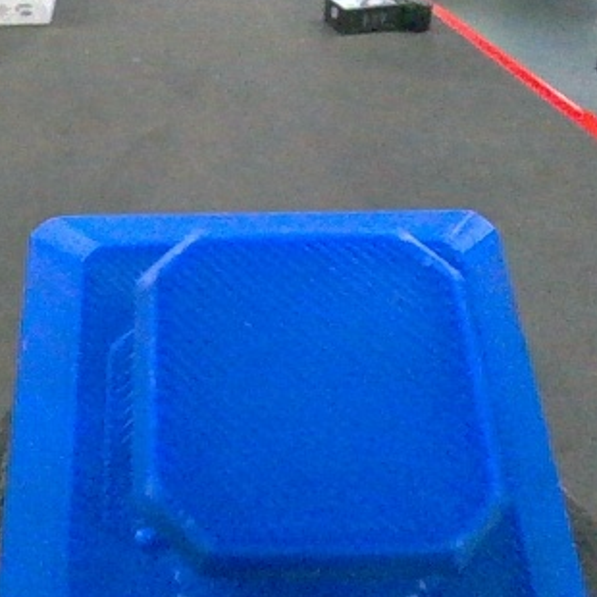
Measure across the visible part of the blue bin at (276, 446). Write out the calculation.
Real span ≈ 4.6 cm
Edges: (12, 446), (547, 446)
Apparent span = 547 - 12 = 535 px
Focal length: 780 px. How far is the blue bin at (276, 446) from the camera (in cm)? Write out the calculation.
Depth = focal length · real span / apparent span = 780 · 4.6 / 535 = 6.7 cm
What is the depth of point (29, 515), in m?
0.064
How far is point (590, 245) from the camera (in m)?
0.703
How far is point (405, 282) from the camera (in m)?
0.071
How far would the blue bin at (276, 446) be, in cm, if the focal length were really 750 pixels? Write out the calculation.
Depth = focal length · real span / apparent span = 750 · 4.6 / 535 = 6.4 cm
